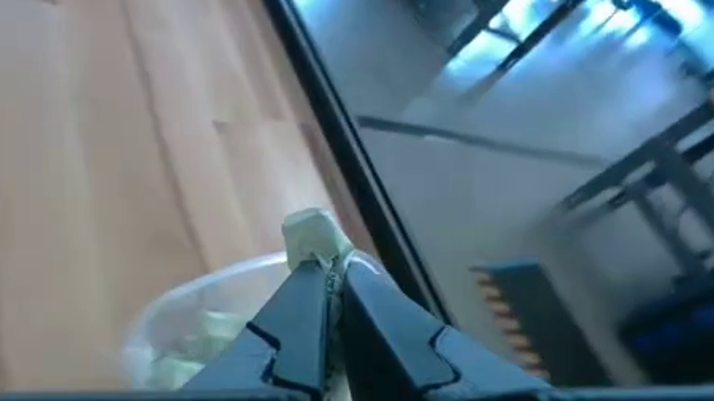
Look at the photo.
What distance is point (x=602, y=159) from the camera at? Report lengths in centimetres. 353.6
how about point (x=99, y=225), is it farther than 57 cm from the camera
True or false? False
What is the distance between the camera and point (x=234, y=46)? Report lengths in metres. 0.400
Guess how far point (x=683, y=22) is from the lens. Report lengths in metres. 4.791
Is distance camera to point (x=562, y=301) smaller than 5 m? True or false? True
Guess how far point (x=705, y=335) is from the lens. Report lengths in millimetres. 2182
